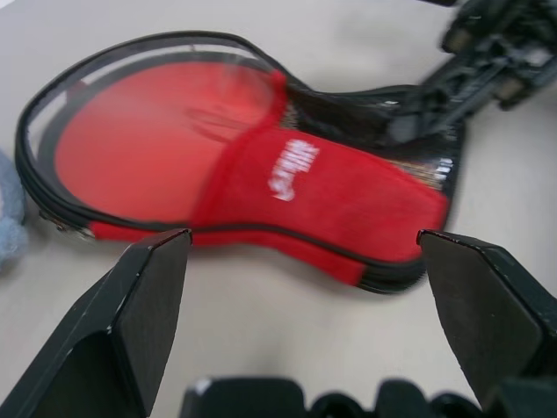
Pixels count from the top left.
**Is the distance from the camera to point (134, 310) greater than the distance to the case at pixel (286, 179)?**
No.

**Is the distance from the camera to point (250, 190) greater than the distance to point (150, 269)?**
Yes.

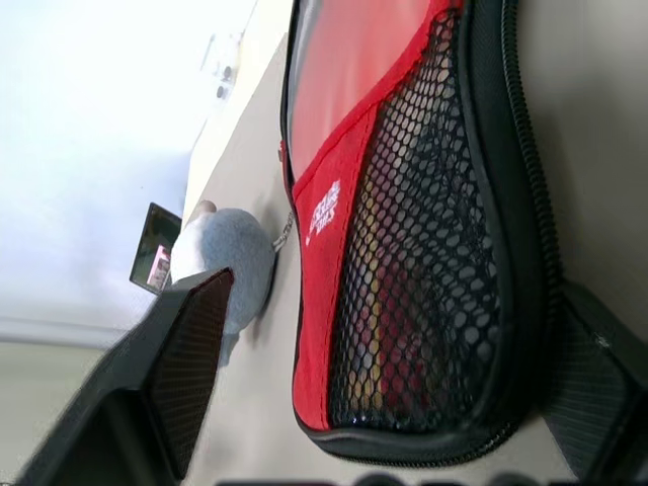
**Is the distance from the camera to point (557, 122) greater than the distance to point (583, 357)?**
Yes.

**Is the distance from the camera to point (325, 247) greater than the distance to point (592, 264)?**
Yes.

